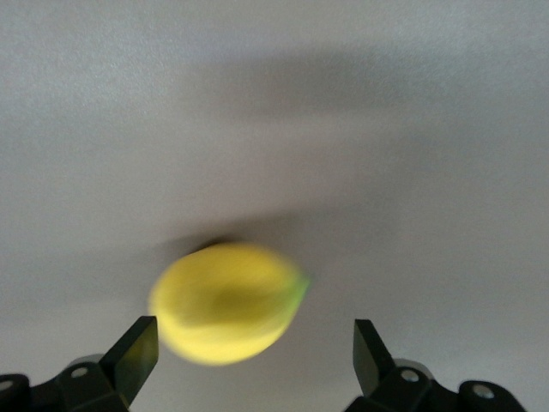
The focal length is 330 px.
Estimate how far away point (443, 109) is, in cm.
19.8
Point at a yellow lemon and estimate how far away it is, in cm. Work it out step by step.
Pixel: (229, 298)
Endpoints: (165, 273), (283, 332)
Size in pixels = sqrt((283 - 165)^2 + (332 - 273)^2) = 132 px
Physical size ≈ 7.5 cm
Distance from the camera = focal length * physical size / size in pixels = 330 * 7.5 / 132 = 18.8 cm
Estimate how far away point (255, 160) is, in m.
0.197
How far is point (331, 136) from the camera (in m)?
0.197
